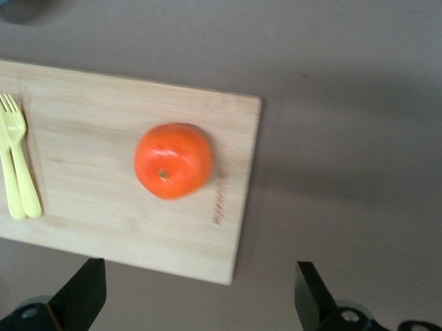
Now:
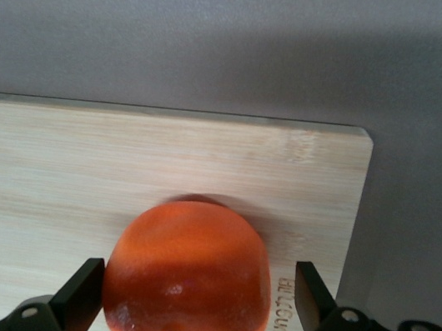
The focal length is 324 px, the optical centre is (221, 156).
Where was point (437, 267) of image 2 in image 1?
[297, 169]
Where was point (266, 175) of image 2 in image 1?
[213, 115]
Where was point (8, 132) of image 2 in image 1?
[89, 89]
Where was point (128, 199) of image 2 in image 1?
[146, 126]
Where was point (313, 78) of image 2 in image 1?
[236, 71]
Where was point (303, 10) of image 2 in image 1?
[231, 41]
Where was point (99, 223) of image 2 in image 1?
[129, 139]
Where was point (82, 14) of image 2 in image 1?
[132, 35]
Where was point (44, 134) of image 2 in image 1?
[107, 90]
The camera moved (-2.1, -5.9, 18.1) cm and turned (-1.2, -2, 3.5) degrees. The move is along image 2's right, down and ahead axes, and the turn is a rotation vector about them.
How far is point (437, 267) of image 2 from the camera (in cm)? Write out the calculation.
In image 1: (297, 169)
Lens distortion: small
Without the rotation = (297, 169) rotated by (1.2, 2, -3.5) degrees = (309, 157)
Shift in x = 309 - 437 = -128 px
Pixels from centre = 309 - 221 = 88 px
Depth = (focal length * move right - pixels from centre * move ahead) / shift = (324 * (-2.1) - 88 * 18.1) / (-128) = (-680.4 - 1592.8) / (-128) = -2273.2 / (-128) = 17.8 cm
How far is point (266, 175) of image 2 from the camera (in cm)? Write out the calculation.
In image 1: (213, 115)
Lens distortion: small
Without the rotation = (213, 115) rotated by (1.2, 2, -3.5) degrees = (222, 108)
Shift in y = 108 - 175 = -67 px
Pixels from centre = 108 - 156 = -48 px
Depth = (focal length * move down - pixels from centre * move ahead) / shift = (324 * (-5.9) - (-48) * 18.1) / (-67) = (-1911.6 - (-868.8)) / (-67) = -1042.8 / (-67) = 15.6 cm
